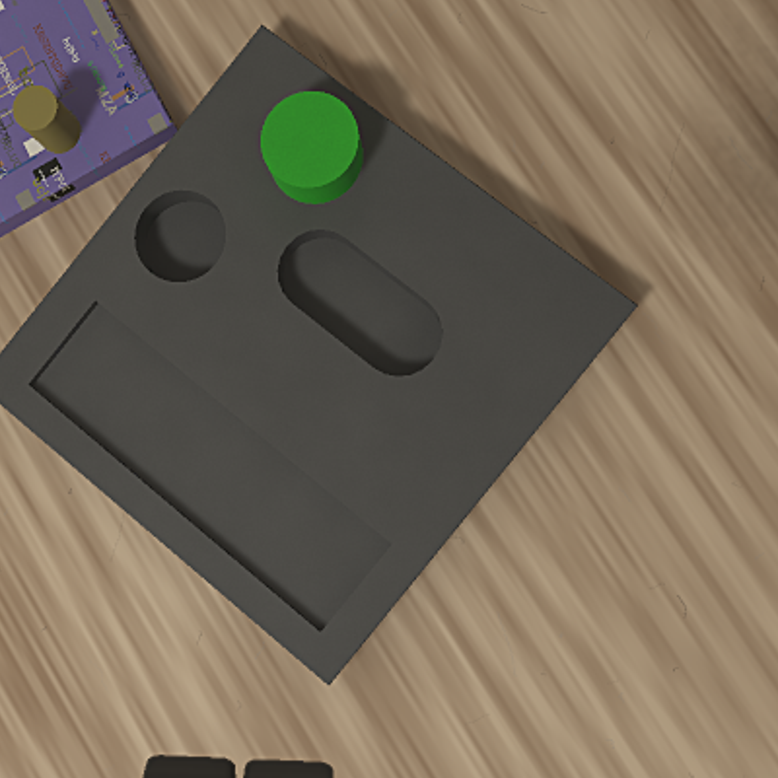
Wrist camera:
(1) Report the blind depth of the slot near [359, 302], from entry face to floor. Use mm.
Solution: Roughly 10 mm
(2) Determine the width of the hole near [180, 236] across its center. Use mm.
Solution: Roughly 32 mm
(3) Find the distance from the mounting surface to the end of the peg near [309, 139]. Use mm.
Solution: Roughly 16 mm
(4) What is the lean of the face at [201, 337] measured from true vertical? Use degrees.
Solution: Roughly 90°
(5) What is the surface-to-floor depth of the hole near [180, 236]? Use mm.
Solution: Roughly 12 mm
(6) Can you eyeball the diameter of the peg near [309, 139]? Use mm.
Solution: Roughly 31 mm
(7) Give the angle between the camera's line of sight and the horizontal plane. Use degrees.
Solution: Roughly 82°
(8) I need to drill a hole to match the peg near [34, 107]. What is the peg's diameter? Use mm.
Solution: Roughly 15 mm
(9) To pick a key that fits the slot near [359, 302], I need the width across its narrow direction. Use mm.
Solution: Roughly 28 mm
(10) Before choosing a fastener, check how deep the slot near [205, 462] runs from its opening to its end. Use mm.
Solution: Roughly 3 mm
